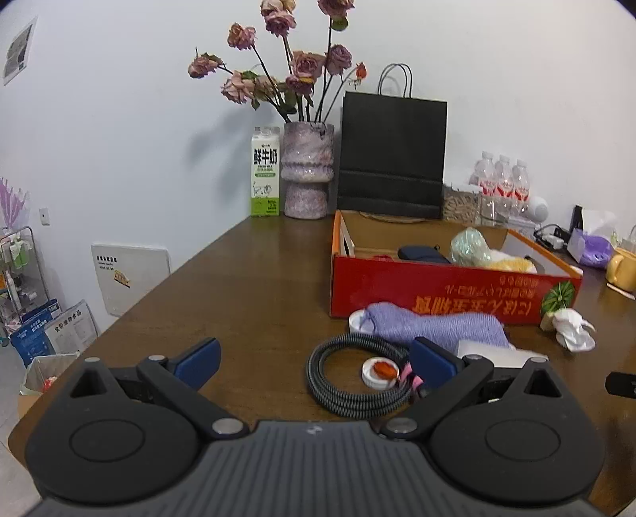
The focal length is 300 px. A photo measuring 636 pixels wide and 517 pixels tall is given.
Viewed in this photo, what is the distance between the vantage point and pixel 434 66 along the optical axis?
0.641m

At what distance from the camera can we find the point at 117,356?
228mm

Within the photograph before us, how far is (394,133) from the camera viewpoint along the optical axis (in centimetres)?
63.8

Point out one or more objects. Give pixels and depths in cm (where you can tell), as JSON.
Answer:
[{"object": "iridescent crumpled ball", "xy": [469, 245], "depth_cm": 37.3}, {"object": "dark blue case", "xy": [421, 253], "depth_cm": 43.3}, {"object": "red cardboard box", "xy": [449, 292], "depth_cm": 28.7}, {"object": "lilac knitted cloth", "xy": [433, 324], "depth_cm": 23.6}, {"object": "coiled braided cable", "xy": [350, 382]}, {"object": "wooden table", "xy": [247, 286], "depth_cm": 38.1}]

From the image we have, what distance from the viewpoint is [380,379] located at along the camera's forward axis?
219 mm

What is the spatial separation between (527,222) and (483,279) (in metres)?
0.556

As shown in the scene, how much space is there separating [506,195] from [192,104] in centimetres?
96.5

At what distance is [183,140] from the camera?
805mm

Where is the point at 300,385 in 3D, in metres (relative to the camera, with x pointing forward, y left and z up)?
(0.223, 0.012, -0.094)

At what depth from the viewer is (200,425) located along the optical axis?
5.8 centimetres

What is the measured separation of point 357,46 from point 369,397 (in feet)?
2.745

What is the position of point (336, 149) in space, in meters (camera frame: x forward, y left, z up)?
(0.738, -0.055, 0.307)

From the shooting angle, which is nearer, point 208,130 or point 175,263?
point 208,130

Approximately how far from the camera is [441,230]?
1.601ft

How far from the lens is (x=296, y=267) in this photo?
1.475ft

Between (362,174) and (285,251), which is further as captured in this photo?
(362,174)

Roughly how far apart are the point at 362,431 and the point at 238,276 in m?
0.375

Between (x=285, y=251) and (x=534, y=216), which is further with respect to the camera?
(x=534, y=216)
